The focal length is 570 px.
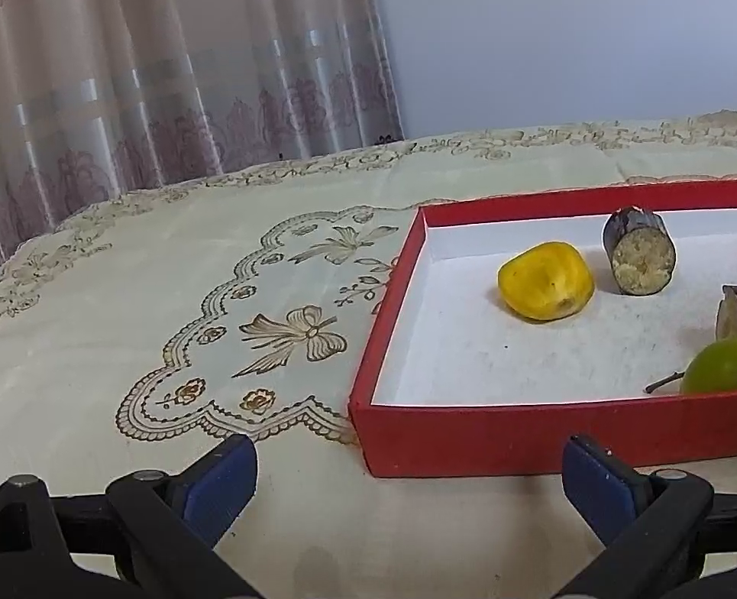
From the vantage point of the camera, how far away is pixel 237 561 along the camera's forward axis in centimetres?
17.5

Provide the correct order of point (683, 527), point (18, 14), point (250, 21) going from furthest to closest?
point (250, 21), point (18, 14), point (683, 527)

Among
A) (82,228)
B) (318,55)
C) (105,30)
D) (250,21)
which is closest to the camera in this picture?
(82,228)

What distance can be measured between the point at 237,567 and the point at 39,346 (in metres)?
0.278

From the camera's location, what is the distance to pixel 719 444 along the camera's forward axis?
0.522 ft

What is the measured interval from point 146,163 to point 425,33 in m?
0.715

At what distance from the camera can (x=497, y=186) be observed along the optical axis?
45.9 cm

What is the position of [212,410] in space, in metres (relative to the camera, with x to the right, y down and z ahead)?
(-0.073, 0.051, 0.257)

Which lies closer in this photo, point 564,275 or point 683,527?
point 683,527

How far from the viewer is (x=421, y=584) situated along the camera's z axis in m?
0.154

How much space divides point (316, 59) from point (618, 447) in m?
1.229

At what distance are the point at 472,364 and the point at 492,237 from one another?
0.373 ft

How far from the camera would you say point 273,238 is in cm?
45.8

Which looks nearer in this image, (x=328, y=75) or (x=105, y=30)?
(x=105, y=30)

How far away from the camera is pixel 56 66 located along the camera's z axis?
78.7 cm

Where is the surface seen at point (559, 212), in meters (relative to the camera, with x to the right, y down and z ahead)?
(0.112, -0.052, 0.324)

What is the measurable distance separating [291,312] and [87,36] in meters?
0.769

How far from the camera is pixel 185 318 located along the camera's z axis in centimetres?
35.4

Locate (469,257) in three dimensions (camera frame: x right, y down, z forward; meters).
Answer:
(0.060, -0.026, 0.341)

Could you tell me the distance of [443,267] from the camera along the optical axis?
13.31 inches

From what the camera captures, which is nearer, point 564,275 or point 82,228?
point 564,275

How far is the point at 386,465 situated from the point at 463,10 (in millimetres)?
1226

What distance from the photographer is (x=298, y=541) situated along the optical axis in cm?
18.0
